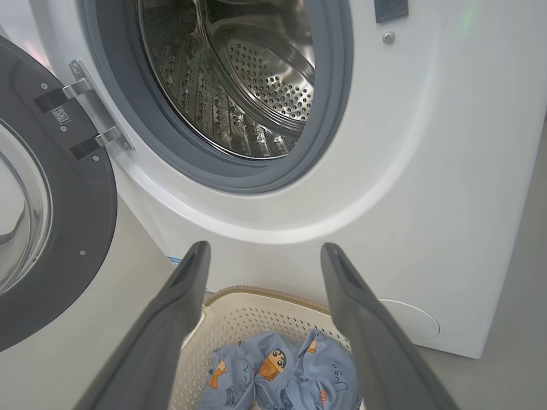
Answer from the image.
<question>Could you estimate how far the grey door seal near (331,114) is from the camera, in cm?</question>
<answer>~28.2cm.</answer>
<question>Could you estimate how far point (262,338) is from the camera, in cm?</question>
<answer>~44.9cm.</answer>
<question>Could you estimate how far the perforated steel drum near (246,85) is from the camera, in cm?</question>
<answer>~69.1cm.</answer>
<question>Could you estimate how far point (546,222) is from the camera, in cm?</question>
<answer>~56.8cm.</answer>
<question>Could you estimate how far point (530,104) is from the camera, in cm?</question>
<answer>~19.9cm.</answer>
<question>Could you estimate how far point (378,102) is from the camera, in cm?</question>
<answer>~25.9cm.</answer>
